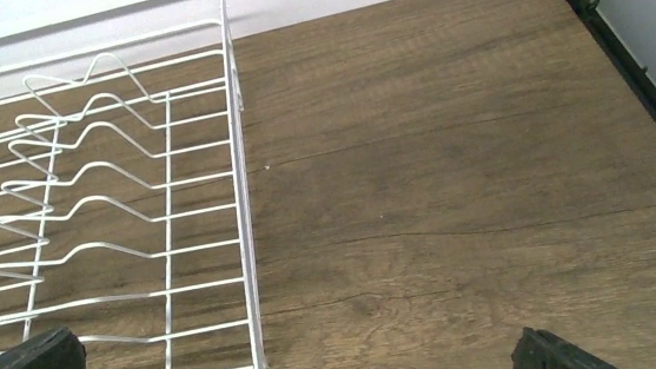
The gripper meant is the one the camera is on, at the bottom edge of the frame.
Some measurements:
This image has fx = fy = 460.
Q1. Need to know: does aligning with the rack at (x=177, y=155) require a leftward move of the jaws? (yes/no)
A1. Yes.

Q2. How far does the hand have to reach forward to get level with the rack? Use cm.
A2. 31.2

